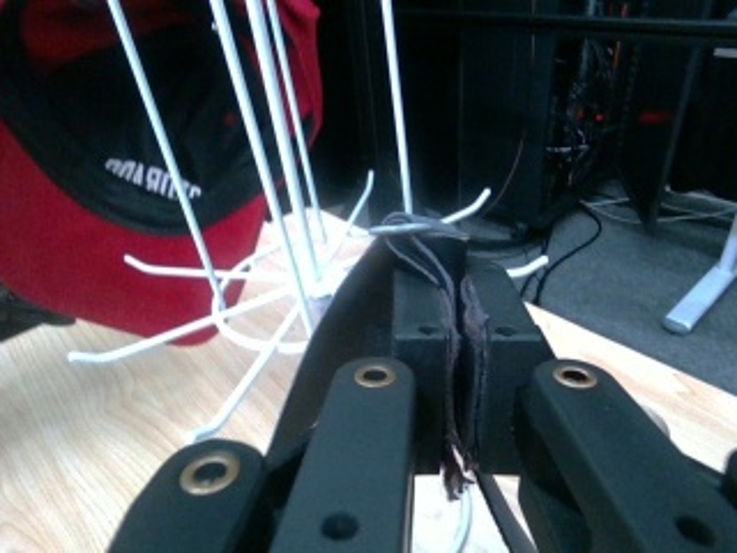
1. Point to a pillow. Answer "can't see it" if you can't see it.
can't see it
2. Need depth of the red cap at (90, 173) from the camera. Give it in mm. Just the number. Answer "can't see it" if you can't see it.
334
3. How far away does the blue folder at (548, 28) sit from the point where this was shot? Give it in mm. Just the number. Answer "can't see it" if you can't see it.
can't see it
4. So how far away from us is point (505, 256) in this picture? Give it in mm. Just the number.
1715
